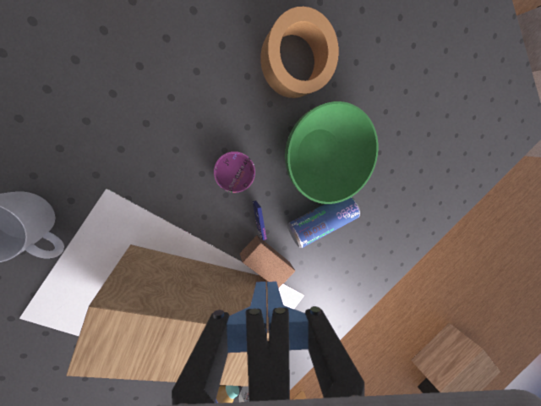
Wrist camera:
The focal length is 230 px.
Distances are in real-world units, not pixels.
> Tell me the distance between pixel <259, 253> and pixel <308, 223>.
105 mm.
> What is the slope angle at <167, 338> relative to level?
0 degrees.
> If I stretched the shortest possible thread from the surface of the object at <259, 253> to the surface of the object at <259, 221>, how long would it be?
8 mm.
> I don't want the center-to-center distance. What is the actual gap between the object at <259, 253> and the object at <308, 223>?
38 mm.
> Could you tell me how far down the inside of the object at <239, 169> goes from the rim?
20 mm.
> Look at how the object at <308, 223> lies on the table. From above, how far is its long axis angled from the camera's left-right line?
23 degrees.
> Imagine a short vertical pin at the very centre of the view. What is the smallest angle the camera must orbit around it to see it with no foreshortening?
68 degrees.
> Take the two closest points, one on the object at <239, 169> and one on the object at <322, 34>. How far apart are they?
116 mm.
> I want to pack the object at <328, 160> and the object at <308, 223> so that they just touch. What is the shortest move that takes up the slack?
14 mm.
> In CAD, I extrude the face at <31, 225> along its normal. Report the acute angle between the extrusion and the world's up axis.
89 degrees.
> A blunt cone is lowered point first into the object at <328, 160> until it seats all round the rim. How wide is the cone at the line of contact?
158 mm.
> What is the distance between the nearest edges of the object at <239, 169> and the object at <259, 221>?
33 mm.
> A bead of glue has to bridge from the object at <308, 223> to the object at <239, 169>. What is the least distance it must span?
106 mm.
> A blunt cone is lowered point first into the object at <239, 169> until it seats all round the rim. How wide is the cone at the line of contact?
64 mm.
